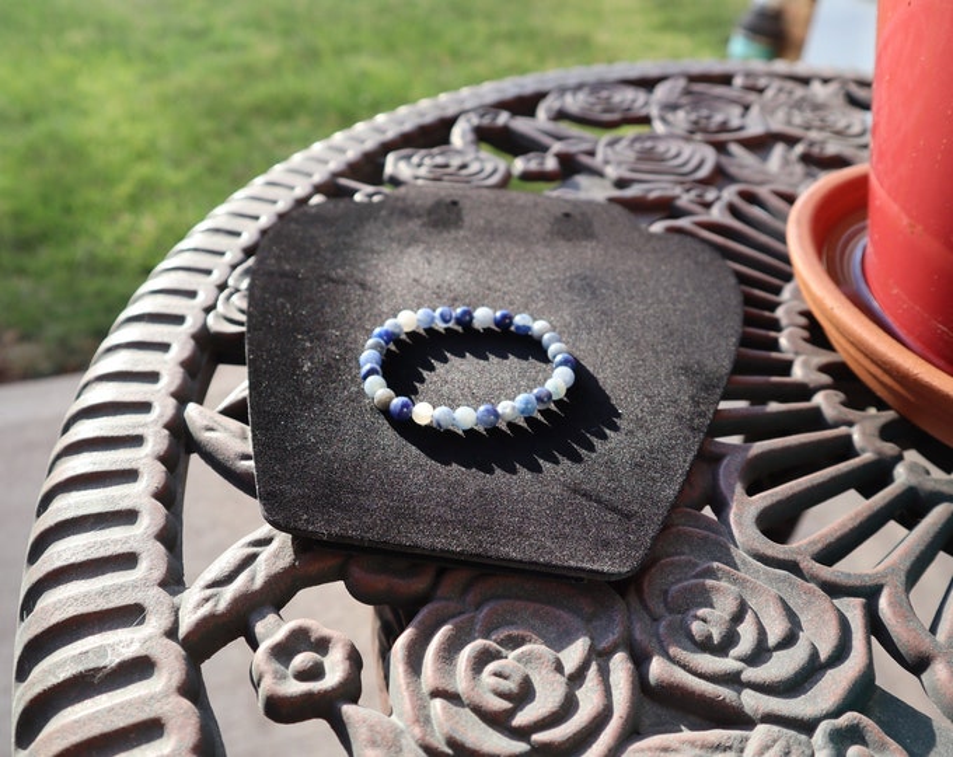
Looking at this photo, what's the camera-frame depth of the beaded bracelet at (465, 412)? Somewhere near 43.0 cm.
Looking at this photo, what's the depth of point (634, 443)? Somewhere near 43.0 cm.
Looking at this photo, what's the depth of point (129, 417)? Somewhere near 44.3 cm.
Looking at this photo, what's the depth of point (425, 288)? Somewhere near 49.2 cm.
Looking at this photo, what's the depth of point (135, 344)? Somewhere near 47.2 cm.
